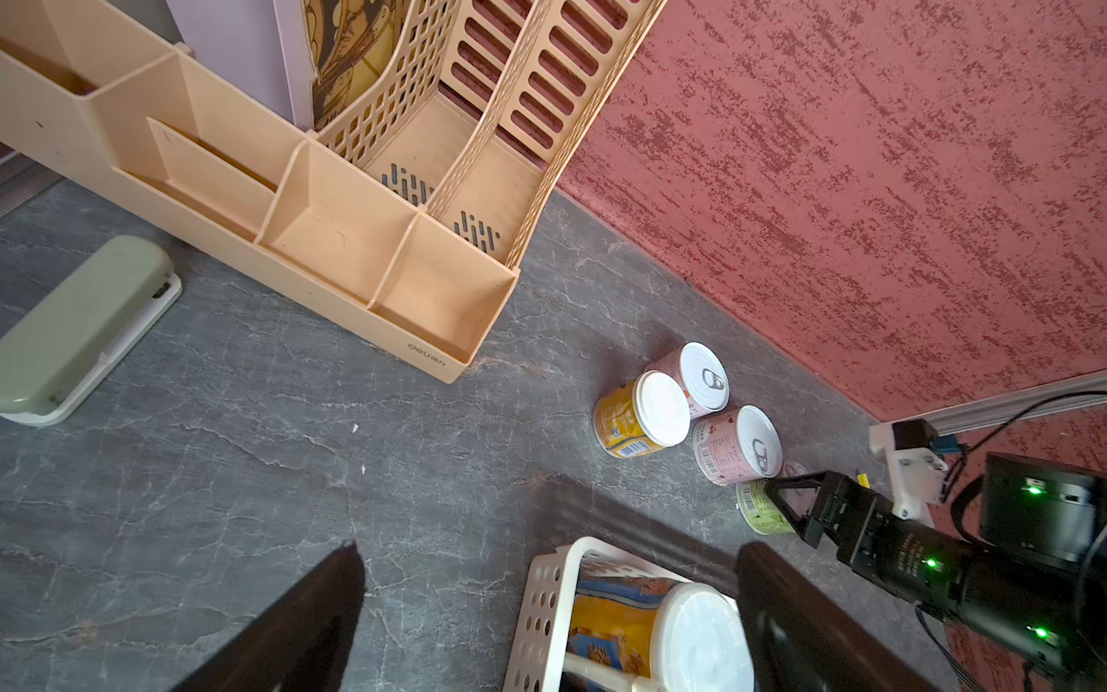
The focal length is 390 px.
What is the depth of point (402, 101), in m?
0.386
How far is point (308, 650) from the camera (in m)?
0.075
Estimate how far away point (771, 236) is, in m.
0.544
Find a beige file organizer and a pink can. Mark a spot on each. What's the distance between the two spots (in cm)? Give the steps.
Beige file organizer: at (432, 255), depth ≈ 30.8 cm
Pink can: at (735, 440), depth ≈ 42.1 cm
Gap in the image plane ≈ 33.7 cm
Depth gap = 42.1 − 30.8 = 11.3 cm
Total distance = √(gap in the image plane² + depth gap²) = √(33.7² + 11.3²) = 35.5 cm
